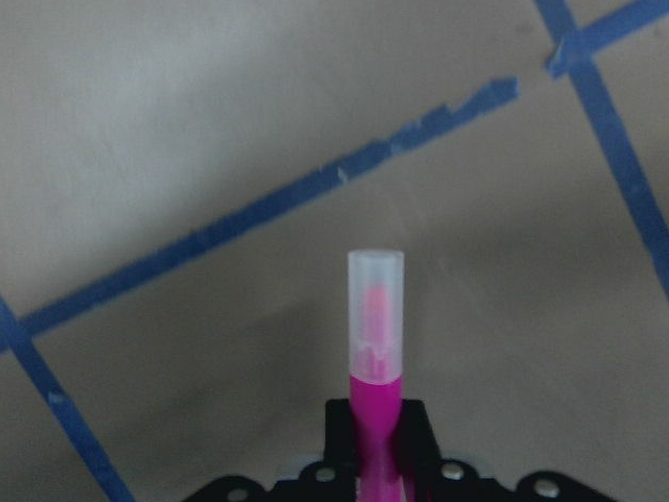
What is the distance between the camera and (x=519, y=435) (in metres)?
0.20

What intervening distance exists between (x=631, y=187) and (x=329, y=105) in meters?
0.11

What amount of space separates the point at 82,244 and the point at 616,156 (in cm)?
19.8

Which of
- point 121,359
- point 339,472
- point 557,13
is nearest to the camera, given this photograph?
point 339,472

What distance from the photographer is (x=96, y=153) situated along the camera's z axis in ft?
0.60

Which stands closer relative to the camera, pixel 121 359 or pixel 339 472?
pixel 339 472

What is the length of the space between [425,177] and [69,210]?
0.13 meters

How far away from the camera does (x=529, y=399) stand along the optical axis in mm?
193

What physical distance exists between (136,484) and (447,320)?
14.6 centimetres

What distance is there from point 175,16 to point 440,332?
149mm

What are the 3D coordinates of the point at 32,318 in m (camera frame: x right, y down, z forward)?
(-0.119, 0.027, 0.195)

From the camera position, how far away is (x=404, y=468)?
0.14 metres

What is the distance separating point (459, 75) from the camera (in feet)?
0.56

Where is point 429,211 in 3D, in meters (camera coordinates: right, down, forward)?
(0.035, -0.014, 0.181)

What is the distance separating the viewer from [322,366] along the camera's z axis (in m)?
0.19

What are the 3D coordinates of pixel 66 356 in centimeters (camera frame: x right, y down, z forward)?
(-10.6, 4.2, 19.7)

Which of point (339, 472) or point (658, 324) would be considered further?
point (658, 324)

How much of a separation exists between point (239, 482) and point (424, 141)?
0.410ft

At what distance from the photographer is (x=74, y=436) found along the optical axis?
20.4cm

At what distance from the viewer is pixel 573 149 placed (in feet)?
0.57

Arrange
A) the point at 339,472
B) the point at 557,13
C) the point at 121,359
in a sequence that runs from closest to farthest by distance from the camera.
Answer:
the point at 339,472 < the point at 557,13 < the point at 121,359

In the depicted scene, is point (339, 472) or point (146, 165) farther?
point (146, 165)

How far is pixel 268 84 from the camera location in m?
0.17
